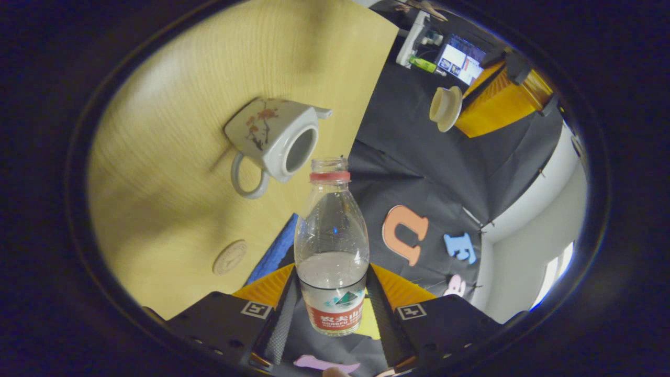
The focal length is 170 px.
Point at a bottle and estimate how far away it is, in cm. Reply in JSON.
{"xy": [331, 246], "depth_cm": 11.0}
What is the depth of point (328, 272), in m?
0.109
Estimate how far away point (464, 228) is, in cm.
74.0
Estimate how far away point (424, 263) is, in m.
0.679
